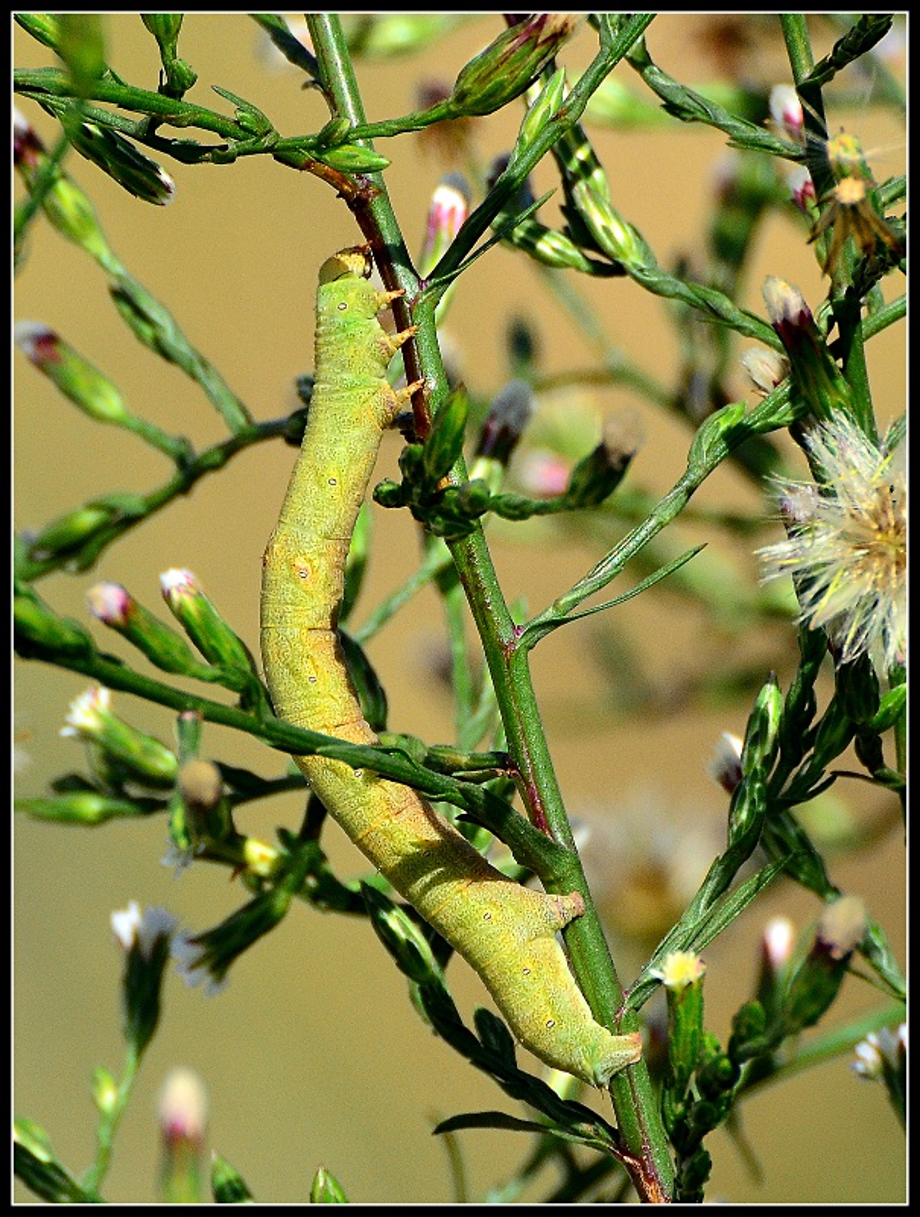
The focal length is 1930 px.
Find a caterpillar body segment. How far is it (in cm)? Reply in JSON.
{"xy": [335, 709], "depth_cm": 7.4}
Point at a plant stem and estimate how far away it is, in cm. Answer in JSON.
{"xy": [501, 625], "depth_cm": 6.7}
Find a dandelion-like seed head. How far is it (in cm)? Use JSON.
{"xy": [847, 543], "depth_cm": 7.1}
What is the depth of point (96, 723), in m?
0.08
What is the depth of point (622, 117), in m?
0.09
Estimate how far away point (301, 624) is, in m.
0.07
